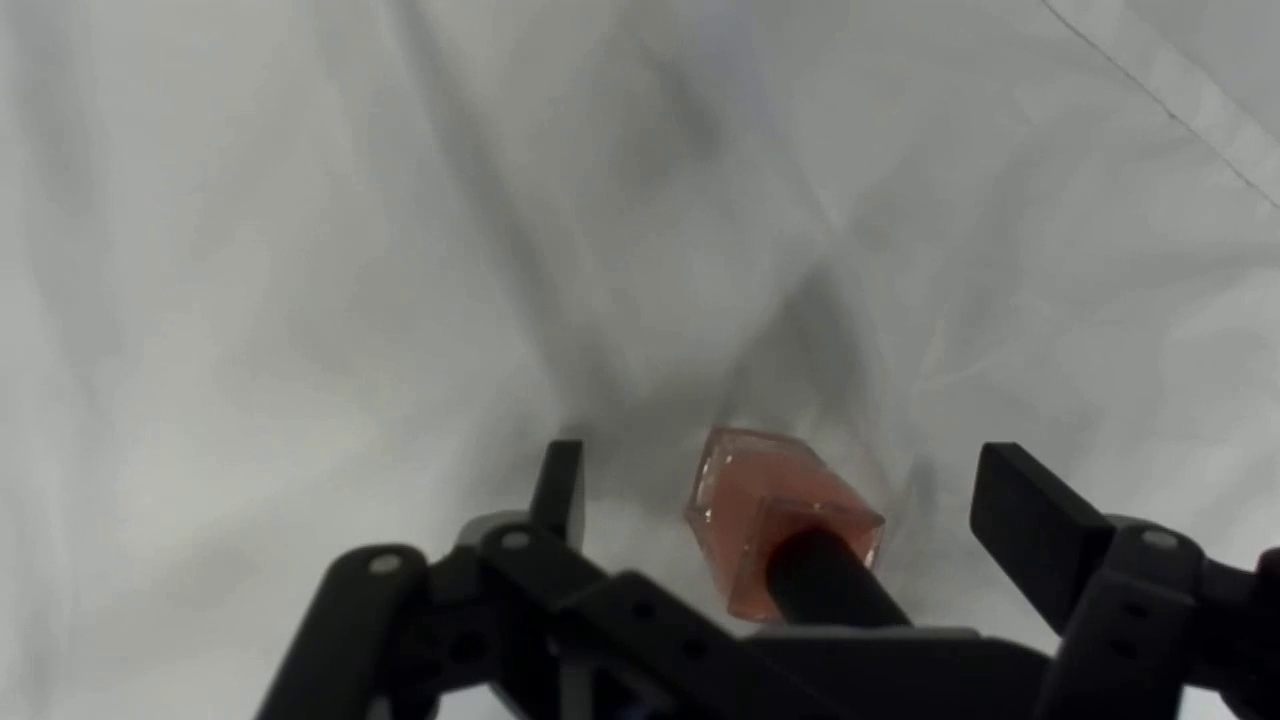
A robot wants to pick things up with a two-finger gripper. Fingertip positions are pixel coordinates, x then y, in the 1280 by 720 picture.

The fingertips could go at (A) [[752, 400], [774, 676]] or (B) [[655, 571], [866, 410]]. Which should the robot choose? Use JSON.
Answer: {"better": "A", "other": "slips"}

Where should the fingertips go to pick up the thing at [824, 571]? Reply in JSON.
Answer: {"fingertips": [[641, 537], [942, 553]]}

